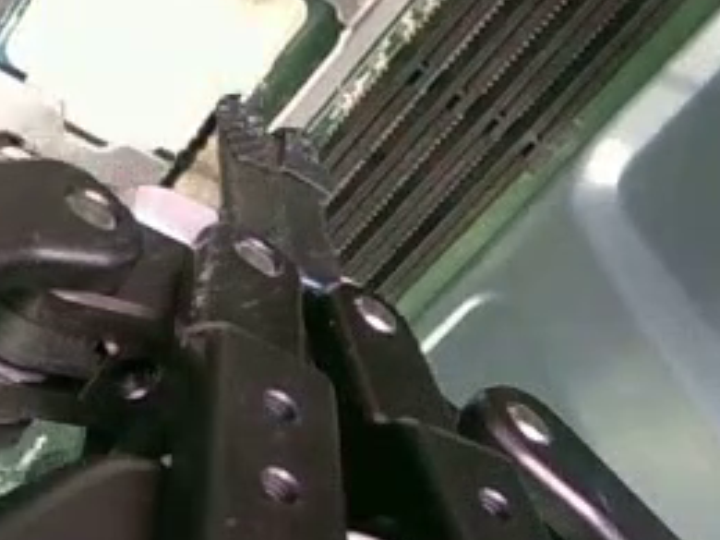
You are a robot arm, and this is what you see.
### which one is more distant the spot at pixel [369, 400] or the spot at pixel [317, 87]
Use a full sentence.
Comparing how far the spot at pixel [369, 400] and the spot at pixel [317, 87] are from the camera, the farther is the spot at pixel [317, 87].

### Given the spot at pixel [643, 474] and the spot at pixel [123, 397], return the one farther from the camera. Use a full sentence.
Between the spot at pixel [643, 474] and the spot at pixel [123, 397], the more distant from the lens is the spot at pixel [643, 474].

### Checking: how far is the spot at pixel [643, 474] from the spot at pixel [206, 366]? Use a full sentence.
The estimated distance from the spot at pixel [206, 366] to the spot at pixel [643, 474] is 4.6 inches.

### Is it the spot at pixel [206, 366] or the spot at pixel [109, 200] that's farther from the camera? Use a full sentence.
Between the spot at pixel [109, 200] and the spot at pixel [206, 366], the one that lies farther from the camera is the spot at pixel [109, 200].

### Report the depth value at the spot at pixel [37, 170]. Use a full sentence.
The camera sees the spot at pixel [37, 170] at a depth of 4.5 inches.

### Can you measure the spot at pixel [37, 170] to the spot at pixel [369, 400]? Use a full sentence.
Measured in 3D, the distance from the spot at pixel [37, 170] to the spot at pixel [369, 400] is 1.7 inches.

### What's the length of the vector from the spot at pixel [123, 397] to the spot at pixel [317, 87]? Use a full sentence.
The segment joining the spot at pixel [123, 397] and the spot at pixel [317, 87] has a length of 4.4 inches.

